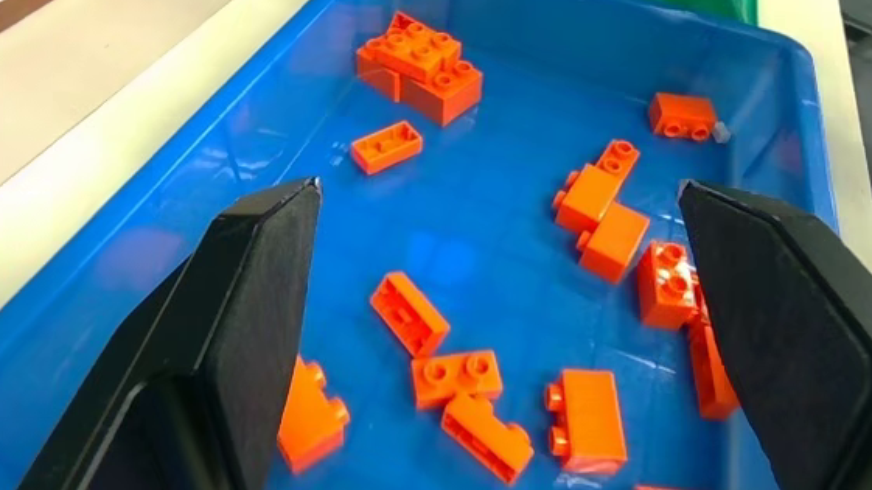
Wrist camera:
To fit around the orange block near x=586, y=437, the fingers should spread 0.02 metres.
